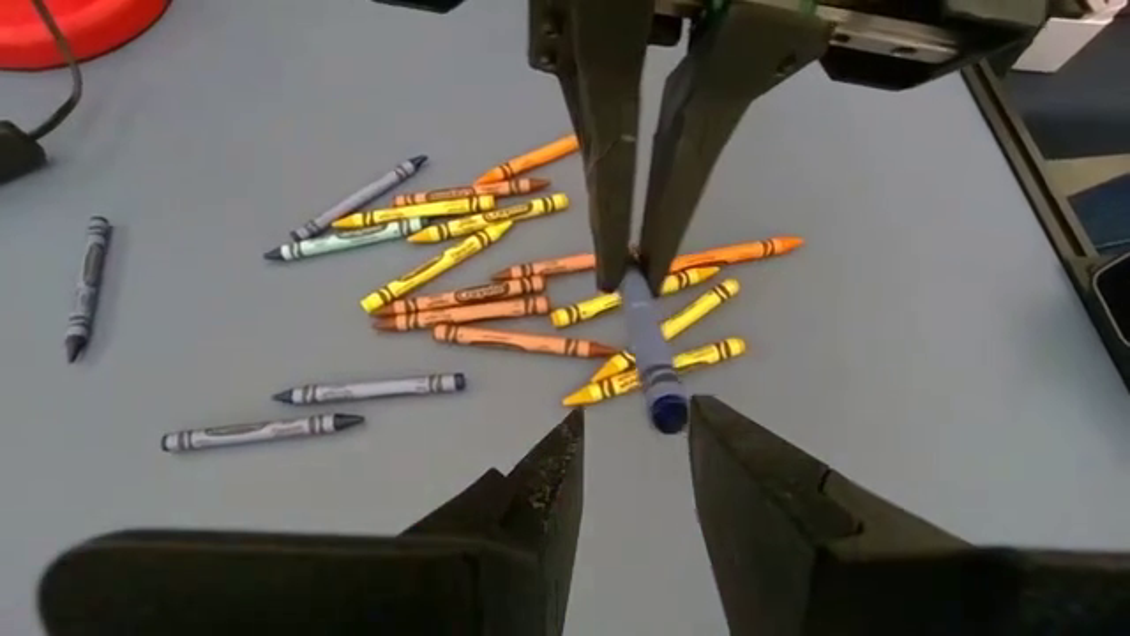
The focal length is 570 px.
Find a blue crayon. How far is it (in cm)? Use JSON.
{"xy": [664, 396], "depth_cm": 11.1}
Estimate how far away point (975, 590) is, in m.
0.040
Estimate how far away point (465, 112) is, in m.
0.369
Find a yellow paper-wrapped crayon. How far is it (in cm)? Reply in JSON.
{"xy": [484, 237], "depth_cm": 31.5}
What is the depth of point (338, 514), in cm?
25.0
